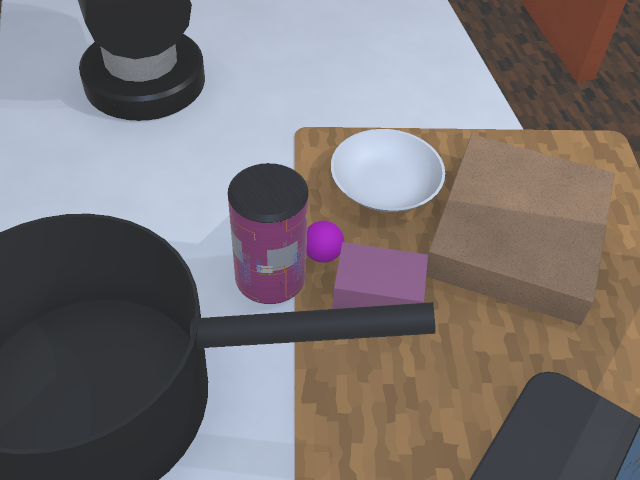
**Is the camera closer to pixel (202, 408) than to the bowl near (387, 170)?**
Yes

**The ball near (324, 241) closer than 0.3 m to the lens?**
No

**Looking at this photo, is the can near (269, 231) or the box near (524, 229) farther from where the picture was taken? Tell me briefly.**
The box lies farther out.

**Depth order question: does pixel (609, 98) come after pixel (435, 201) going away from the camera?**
Yes

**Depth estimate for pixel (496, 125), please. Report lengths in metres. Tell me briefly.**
Its depth is about 0.841 m.

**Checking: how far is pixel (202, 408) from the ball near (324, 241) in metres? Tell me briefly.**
0.187 m

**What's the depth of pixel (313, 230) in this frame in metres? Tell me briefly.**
Looks like 0.679 m.

